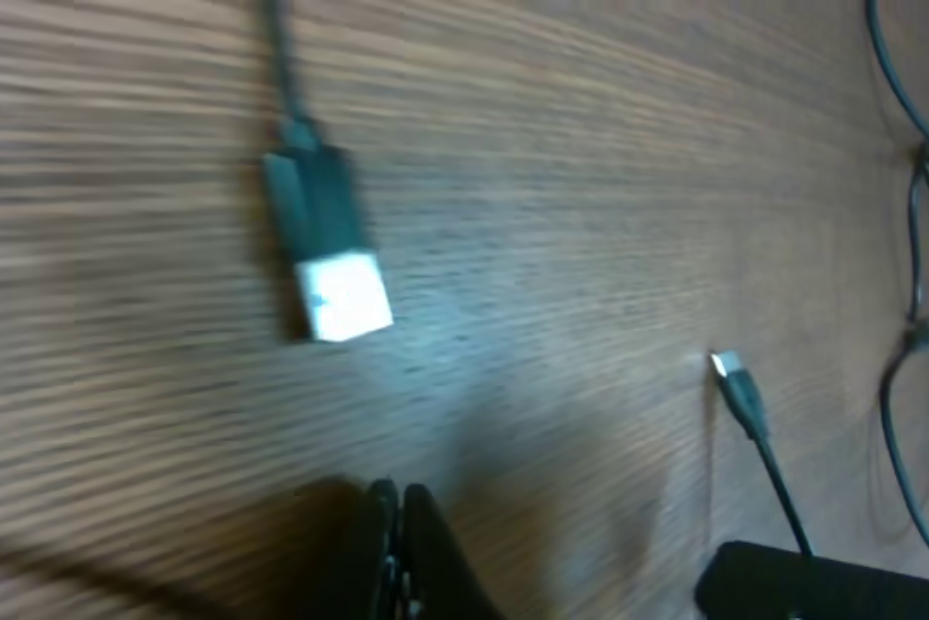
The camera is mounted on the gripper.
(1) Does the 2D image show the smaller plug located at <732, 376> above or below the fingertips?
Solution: In the 2D image, the smaller plug located at <732, 376> is above the fingertips.
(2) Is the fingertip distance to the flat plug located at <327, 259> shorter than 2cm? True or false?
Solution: false
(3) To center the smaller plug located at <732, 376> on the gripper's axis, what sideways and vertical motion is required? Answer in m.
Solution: Shift 0.105m right and 0.024m down.
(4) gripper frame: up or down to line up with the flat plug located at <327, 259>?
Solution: Shift up.
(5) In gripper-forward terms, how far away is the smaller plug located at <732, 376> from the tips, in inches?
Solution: About 3.2in.
